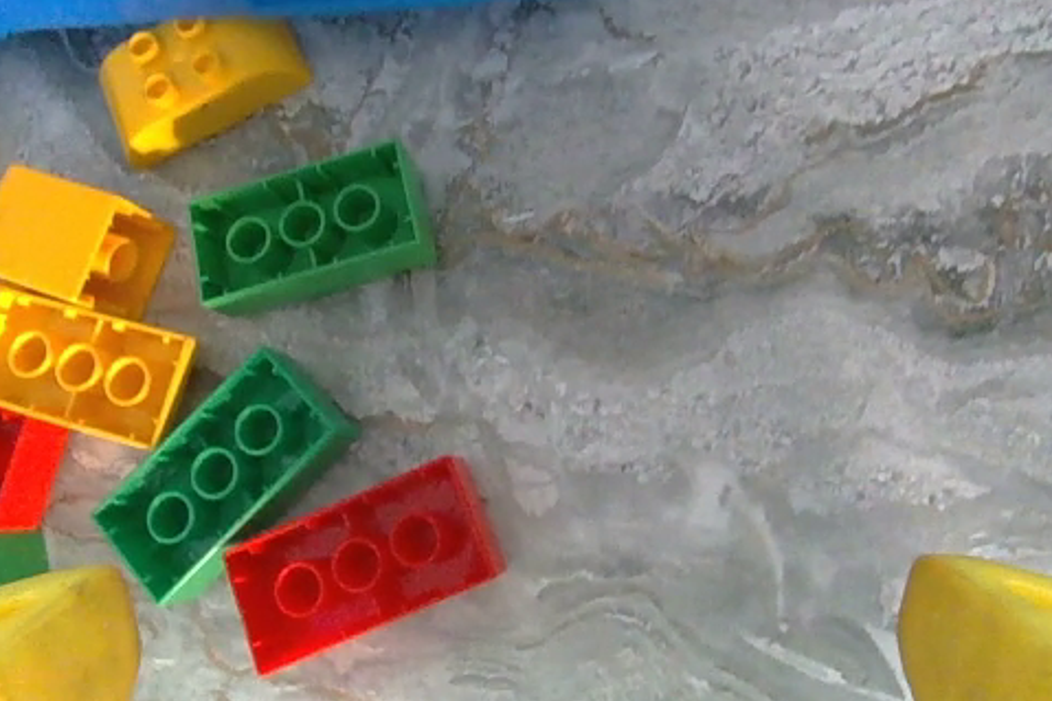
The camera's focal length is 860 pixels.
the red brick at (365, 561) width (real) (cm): 3
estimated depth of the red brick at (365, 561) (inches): 8
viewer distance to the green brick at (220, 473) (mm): 229
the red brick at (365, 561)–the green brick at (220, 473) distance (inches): 2
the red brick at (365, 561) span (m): 0.07
